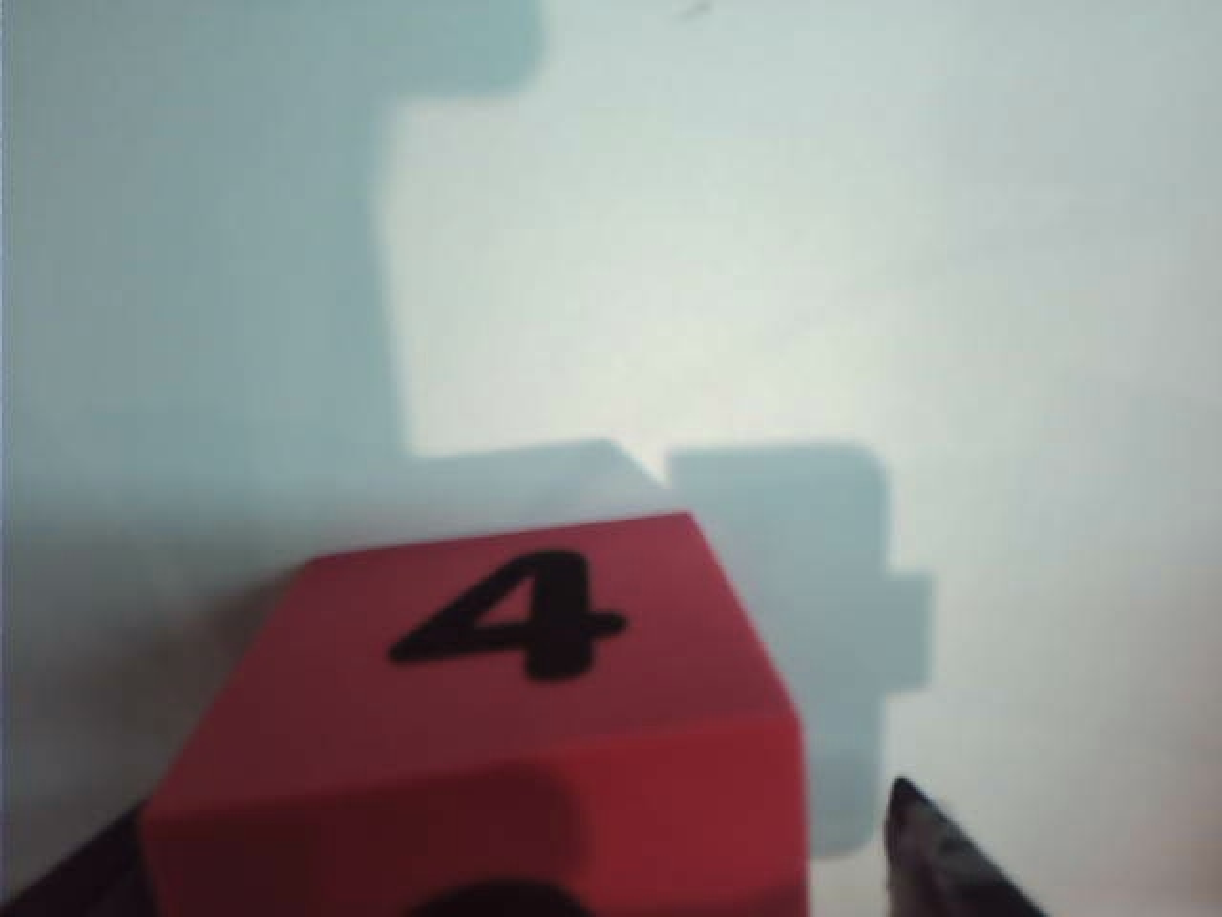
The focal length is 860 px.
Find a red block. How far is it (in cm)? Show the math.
Pixel: (541, 725)
Edge pixels: (207, 715), (795, 715)
Apparent size = 795 − 207 = 588 px
Actual size ≈ 5.2 cm
Depth = focal length × actual size ÷ apparent size = 860 × 5.2 ÷ 588 = 7.6 cm
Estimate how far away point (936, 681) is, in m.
0.129
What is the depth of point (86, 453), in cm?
10.7
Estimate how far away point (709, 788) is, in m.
0.071
